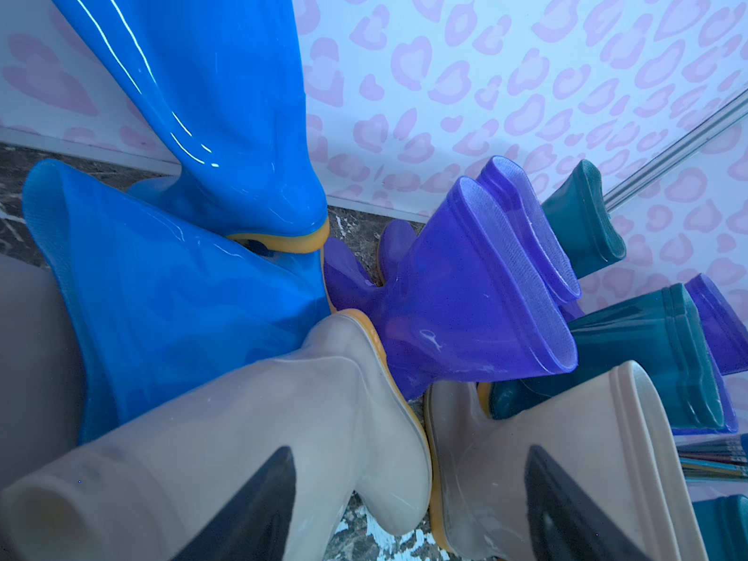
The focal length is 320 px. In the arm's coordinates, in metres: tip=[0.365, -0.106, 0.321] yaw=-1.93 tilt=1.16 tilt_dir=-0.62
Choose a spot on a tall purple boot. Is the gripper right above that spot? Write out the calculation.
Tall purple boot: at (467, 319)
Spot straight below the gripper: (306, 489)
Gap right in the picture ≈ 0.113 m
Gap up in the picture ≈ 0.122 m
Picture right, in the arm's axes = (cos(yaw), sin(yaw)) = (cos(-1.93), sin(-1.93)) = (-0.352, -0.936)
Picture up, in the arm's axes = (-sin(yaw), cos(yaw)) = (0.936, -0.352)
Move = gap right × picture right + gap up × picture up = 0.113 × (-0.352, -0.936) + 0.122 × (0.936, -0.352) = (0.074, -0.149) m
Goal = tip + move = (0.365, -0.106) + (0.074, -0.149) = (0.439, -0.255) m
Length of the move = √(0.074² + (-0.149)²) = 0.166 m
Lined up (within 0.02 m)? 0.166 ≥ 0.02, so no
